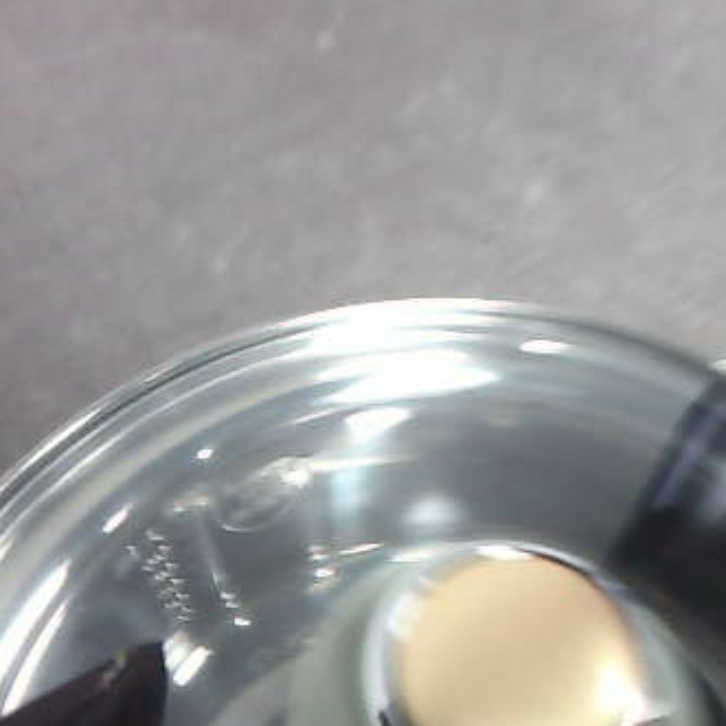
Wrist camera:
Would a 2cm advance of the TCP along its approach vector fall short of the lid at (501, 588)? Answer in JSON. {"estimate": true}
